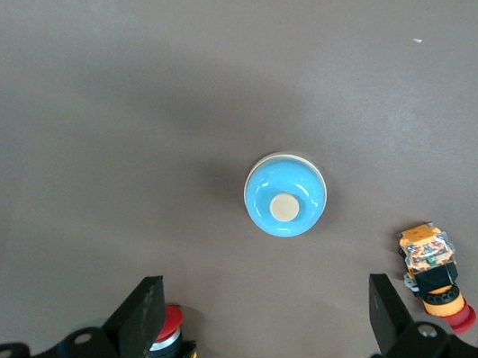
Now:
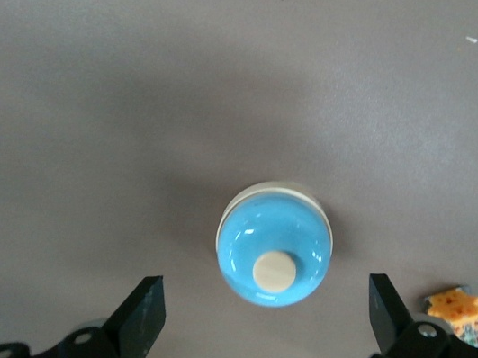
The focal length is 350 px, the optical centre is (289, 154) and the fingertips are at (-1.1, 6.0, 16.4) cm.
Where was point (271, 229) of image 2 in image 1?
[281, 180]
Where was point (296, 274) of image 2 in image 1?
[300, 208]
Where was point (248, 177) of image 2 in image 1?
[264, 150]
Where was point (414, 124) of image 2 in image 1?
[381, 104]
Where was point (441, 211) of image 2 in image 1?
[406, 167]
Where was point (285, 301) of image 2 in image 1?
[294, 231]
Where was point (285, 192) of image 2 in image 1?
[290, 157]
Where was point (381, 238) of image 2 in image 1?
[363, 188]
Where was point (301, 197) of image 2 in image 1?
[302, 160]
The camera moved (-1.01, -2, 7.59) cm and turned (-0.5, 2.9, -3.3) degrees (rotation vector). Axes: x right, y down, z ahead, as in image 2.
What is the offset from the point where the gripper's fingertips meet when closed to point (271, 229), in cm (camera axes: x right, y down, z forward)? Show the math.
Same point in image 1: (281, 180)
Lens distortion: small
Without the rotation = (281, 180) rotated by (0.5, -2.9, 3.3) degrees = (262, 176)
Parallax in y = 176 - 229 = -53 px
Pixels from centre = 176 - 154 = 22 px
Depth = (focal length * move down - pixels from centre * move ahead) / parallax = (350 * (-2) - 22 * 7.59) / (-53) = (-700 - 166.98) / (-53) = -866.98 / (-53) = 16.4 cm
Right of the camera = (x - centre x) * depth / focal length = (271 - 289) * 16.4 / 350 = -0.8 cm
Down from the camera = (y - centre y) * depth / focal length = (229 - 154) * 16.4 / 350 = 3.5 cm
Offset = (right, down, depth) - fingertips = (-0.8, 3.5, 16.4) - (-1.1, 6.0, 16.4) = (0.3, -2.5, 0.0) cm
Between the fingers? no
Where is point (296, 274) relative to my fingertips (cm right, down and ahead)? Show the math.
Same point in image 1: (300, 208)
Lens distortion: small
Without the rotation = (300, 208) rotated by (0.5, -2.9, 3.3) degrees = (279, 205)
Parallax in y = 205 - 274 = -69 px
Pixels from centre = 205 - 154 = 51 px
Depth = (focal length * move down - pixels from centre * move ahead) / parallax = (350 * (-2) - 51 * 7.59) / (-69) = (-700 - 387.09) / (-69) = -1087.09 / (-69) = 15.8 cm
Right of the camera = (x - centre x) * depth / focal length = (296 - 289) * 15.8 / 350 = 0.3 cm
Down from the camera = (y - centre y) * depth / focal length = (274 - 154) * 15.8 / 350 = 5.4 cm
Offset = (right, down, depth) - fingertips = (0.3, 5.4, 15.8) - (-1.1, 6.0, 16.4) = (1.4, -0.6, -0.6) cm
Between the fingers? yes
